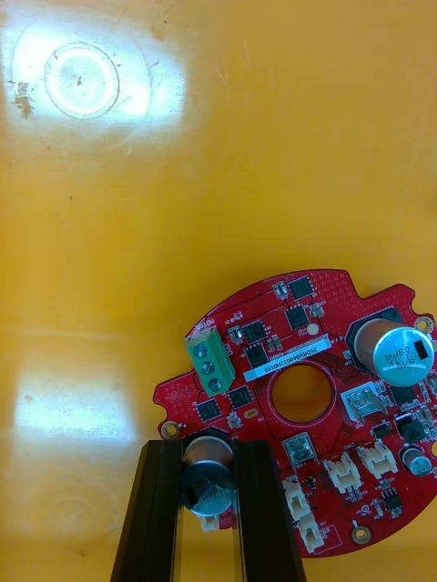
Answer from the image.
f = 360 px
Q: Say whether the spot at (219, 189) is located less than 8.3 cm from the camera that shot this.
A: No.
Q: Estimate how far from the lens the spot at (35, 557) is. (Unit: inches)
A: 5.7 in.
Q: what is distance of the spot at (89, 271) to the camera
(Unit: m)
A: 0.116 m.
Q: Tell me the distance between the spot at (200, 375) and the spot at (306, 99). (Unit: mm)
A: 91 mm.
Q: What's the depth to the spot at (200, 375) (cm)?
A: 11.3 cm.
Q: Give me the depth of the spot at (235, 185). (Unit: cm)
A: 11.2 cm.
